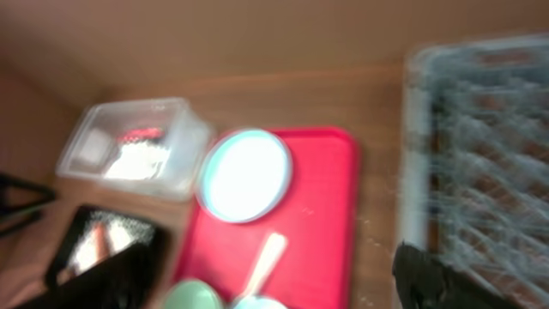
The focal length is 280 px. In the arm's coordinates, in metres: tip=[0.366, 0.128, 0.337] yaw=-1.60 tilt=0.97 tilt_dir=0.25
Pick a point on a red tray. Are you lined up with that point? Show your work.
Red tray: pixel (311, 217)
Spot straight below the gripper: (365, 289)
Error right in the picture ≈ -0.069 m
Error up in the picture ≈ 0.107 m
Picture right, in the arm's axes = (cos(yaw), sin(yaw)) = (cos(-1.60), sin(-1.60)) = (-0.029, -1.000)
Picture up, in the arm's axes = (-sin(yaw), cos(yaw)) = (1.000, -0.029)
Move = error right * picture right + error up * picture up = -0.069 * (-0.029, -1.000) + 0.107 * (1.000, -0.029) = (0.109, 0.066) m
Target = tip + move = (0.366, 0.128) + (0.109, 0.066) = (0.475, 0.194) m
Distance to move = sqrt(0.109^2 + 0.066^2) = 0.127 m
Lined up (within 0.02 m)? 0.127 >= 0.02, so no
